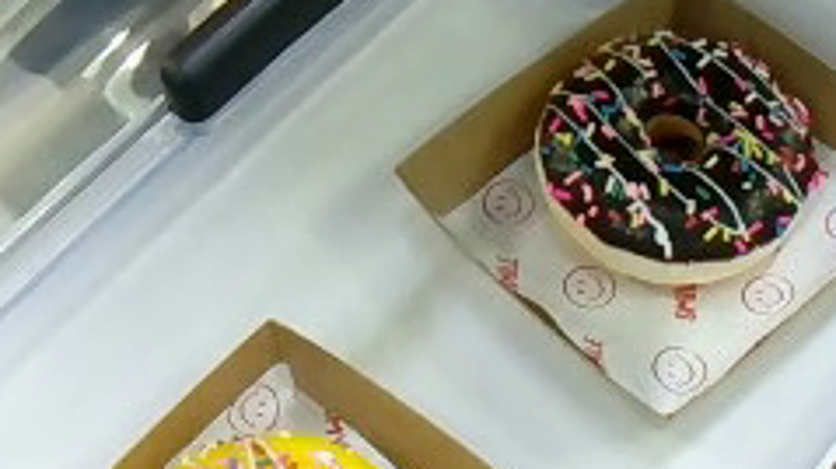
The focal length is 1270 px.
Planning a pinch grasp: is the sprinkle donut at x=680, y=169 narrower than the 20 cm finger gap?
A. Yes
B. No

A.

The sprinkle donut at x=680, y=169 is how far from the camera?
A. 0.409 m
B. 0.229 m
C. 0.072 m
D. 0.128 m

A.

